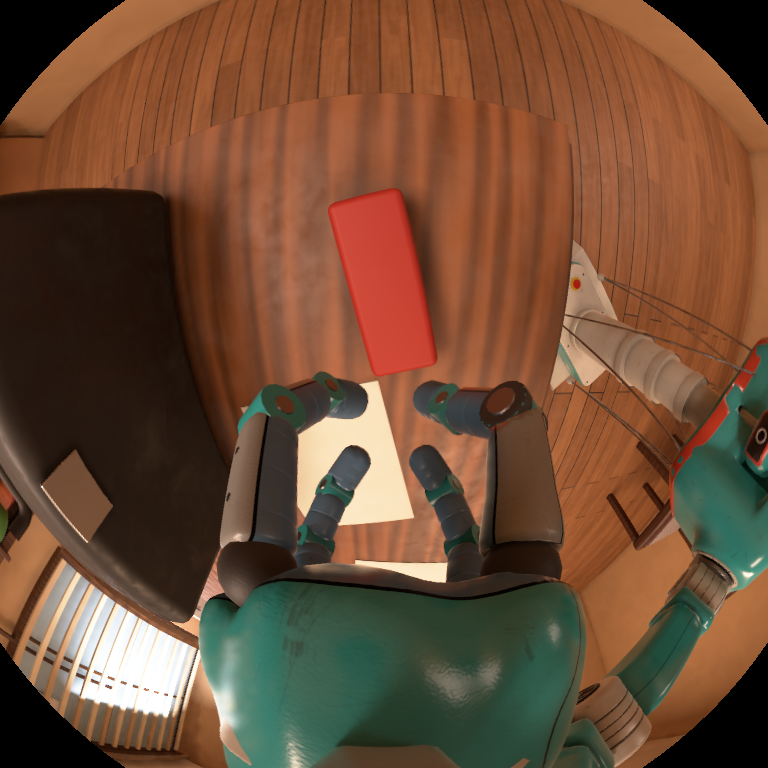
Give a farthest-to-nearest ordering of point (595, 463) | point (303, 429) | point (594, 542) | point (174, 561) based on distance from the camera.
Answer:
point (594, 542)
point (595, 463)
point (174, 561)
point (303, 429)

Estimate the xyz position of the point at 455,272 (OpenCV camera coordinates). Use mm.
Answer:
(77, -119, 276)

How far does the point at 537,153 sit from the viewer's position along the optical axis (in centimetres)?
20.3

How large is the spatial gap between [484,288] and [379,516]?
15.76 inches

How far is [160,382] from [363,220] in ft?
0.920

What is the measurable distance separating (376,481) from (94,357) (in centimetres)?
40.0

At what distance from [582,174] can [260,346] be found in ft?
4.457

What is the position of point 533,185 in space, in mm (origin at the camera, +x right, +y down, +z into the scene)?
(166, -220, 223)

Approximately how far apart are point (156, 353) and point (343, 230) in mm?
245

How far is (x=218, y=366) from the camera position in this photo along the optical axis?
0.331 meters

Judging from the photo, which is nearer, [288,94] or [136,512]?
[136,512]

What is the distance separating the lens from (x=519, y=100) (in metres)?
0.600

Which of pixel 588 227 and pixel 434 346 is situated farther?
pixel 588 227

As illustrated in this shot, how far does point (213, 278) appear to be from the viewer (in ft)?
0.910

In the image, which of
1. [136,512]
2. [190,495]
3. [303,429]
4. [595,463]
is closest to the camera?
[303,429]

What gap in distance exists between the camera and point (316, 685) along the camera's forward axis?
16 mm

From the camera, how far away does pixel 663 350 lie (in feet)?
1.459

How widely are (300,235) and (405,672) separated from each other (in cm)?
32.0

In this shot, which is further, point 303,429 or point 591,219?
point 591,219

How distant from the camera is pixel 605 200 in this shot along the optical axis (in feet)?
2.492

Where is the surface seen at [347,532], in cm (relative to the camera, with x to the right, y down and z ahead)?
(-7.1, 29.0, 48.9)

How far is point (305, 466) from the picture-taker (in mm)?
403

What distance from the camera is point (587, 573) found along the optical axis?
2488mm
